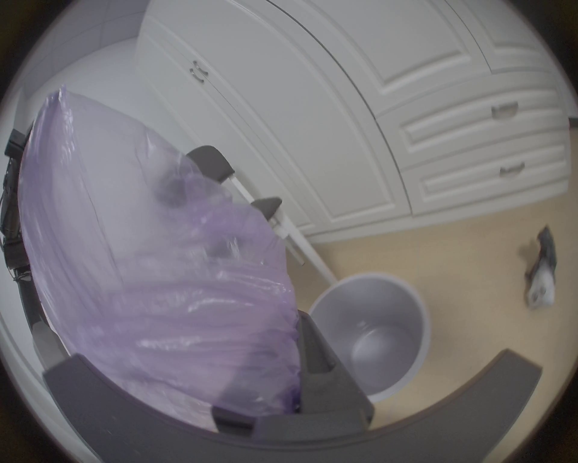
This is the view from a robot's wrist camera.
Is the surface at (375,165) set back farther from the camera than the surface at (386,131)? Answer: yes
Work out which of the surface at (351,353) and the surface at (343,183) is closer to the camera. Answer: the surface at (351,353)
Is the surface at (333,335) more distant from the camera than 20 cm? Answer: yes
